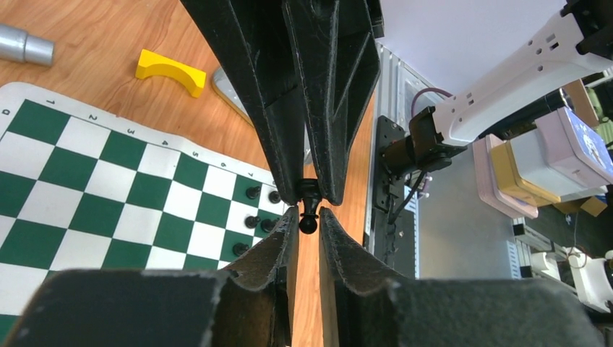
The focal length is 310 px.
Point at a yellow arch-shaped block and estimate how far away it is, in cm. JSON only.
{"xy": [156, 65], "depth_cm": 36.6}
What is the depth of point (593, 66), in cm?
30.5
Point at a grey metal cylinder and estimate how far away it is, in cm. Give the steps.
Pixel: (24, 48)
Edge pixels: (22, 61), (28, 34)
Apparent size = √((28 - 22)² + (61 - 34)²) = 28 px
Real size ≈ 2.7 cm
Depth = focal length · real size / apparent size = 310 · 2.7 / 28 = 29.9 cm
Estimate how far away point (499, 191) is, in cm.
72.1
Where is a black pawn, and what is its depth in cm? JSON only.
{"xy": [251, 220], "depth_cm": 39.0}
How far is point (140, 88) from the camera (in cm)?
36.8
